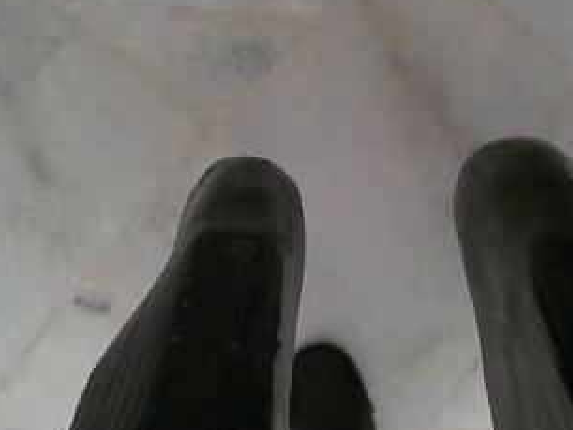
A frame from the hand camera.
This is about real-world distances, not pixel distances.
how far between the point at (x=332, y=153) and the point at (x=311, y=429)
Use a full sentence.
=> The Euclidean distance from the point at (x=332, y=153) to the point at (x=311, y=429) measures 23.3 cm.
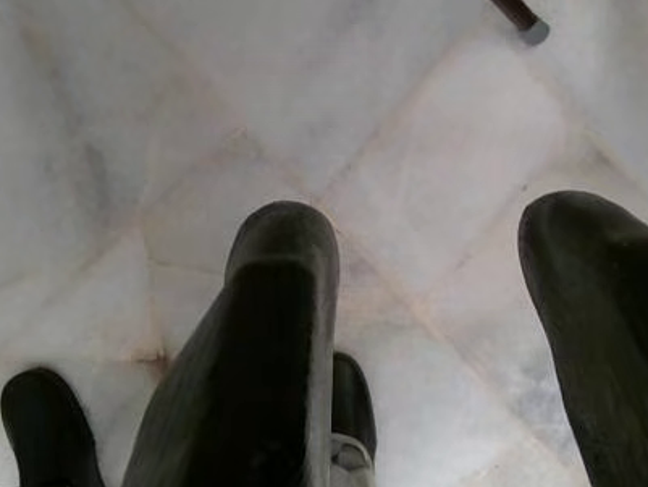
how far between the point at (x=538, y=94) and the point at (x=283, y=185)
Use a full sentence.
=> The Euclidean distance from the point at (x=538, y=94) to the point at (x=283, y=185) measures 28.0 cm.
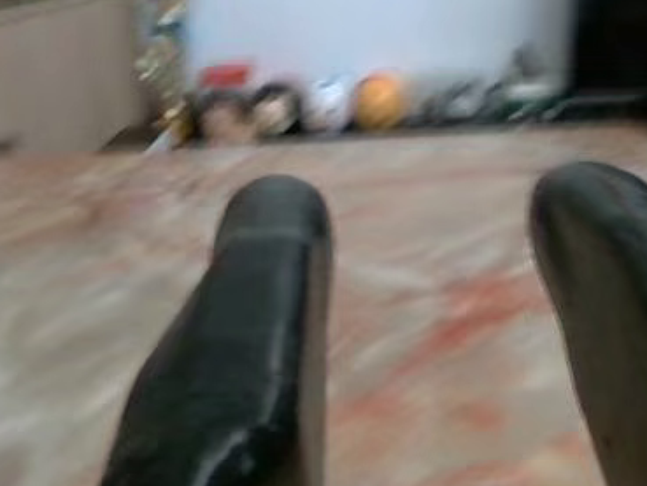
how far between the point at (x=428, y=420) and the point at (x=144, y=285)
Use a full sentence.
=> The Euclidean distance from the point at (x=428, y=420) to the point at (x=144, y=285) measures 24.2 cm.
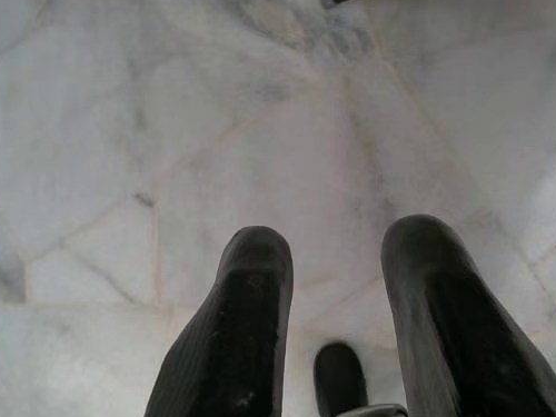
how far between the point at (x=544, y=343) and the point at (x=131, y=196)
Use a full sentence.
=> The Euclidean distance from the point at (x=544, y=343) to the point at (x=131, y=196) measures 65.5 cm.
